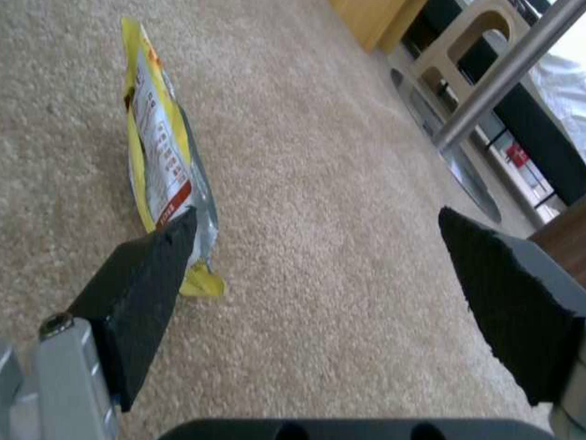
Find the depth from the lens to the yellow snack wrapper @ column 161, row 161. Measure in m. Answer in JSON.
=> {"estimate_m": 0.139}
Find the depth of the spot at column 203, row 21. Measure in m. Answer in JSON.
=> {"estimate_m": 0.342}
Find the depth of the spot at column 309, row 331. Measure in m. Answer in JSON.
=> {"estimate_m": 0.216}
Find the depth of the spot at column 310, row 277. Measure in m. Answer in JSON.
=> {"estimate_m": 0.246}
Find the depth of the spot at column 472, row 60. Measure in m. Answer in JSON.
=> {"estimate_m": 1.552}
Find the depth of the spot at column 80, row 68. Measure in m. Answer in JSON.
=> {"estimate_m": 0.199}
